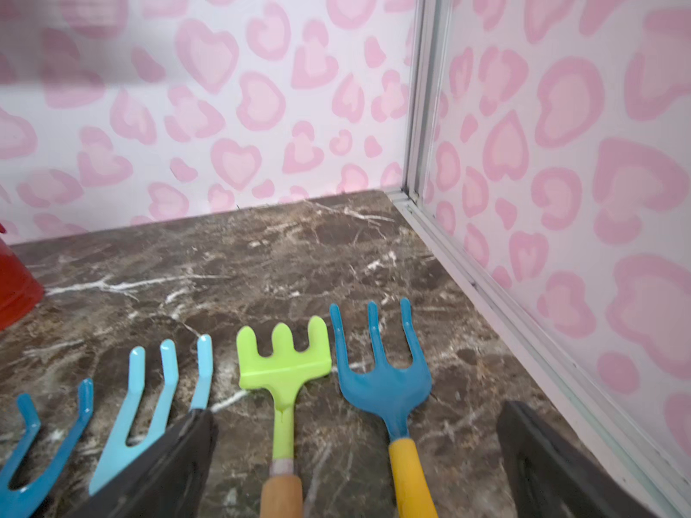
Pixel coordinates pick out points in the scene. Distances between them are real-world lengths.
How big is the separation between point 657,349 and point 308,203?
16.30 inches

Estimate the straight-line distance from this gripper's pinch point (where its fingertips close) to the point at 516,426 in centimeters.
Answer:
4.6

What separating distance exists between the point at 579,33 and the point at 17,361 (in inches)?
21.85

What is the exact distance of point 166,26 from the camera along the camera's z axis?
1.164 ft

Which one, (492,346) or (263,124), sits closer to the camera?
(492,346)

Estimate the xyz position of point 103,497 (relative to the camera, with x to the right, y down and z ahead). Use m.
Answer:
(-0.056, 0.051, 0.067)

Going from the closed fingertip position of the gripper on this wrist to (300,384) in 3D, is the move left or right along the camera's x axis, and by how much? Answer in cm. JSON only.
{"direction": "left", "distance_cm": 4.0}

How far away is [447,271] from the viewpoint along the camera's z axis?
0.327m

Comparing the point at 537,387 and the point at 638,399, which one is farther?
the point at 638,399

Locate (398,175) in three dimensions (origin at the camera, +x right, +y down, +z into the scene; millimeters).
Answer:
(98, -143, 537)

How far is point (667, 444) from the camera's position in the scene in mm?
229

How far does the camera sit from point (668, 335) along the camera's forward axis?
21.9 cm

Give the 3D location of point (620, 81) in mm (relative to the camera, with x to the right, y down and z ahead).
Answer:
(215, -129, 224)

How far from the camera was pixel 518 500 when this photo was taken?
3.29 inches

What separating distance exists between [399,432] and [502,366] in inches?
4.24

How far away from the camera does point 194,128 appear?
416 millimetres

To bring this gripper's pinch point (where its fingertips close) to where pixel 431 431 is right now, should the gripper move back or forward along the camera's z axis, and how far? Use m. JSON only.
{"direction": "forward", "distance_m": 0.106}

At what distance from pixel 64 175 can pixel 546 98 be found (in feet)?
1.974

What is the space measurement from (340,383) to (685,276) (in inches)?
10.23

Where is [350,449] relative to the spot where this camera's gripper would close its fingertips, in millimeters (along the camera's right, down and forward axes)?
(-3, 68, 99)

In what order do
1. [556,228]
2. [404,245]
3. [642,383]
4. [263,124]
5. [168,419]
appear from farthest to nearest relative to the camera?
[263,124], [404,245], [556,228], [642,383], [168,419]

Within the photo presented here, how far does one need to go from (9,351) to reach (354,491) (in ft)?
1.071

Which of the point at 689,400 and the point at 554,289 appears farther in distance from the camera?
the point at 554,289

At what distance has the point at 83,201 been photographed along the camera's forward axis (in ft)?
1.406

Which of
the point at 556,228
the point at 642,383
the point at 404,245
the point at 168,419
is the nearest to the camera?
the point at 168,419

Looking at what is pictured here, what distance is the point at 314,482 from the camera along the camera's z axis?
18.1 centimetres

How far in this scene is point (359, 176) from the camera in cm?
51.9
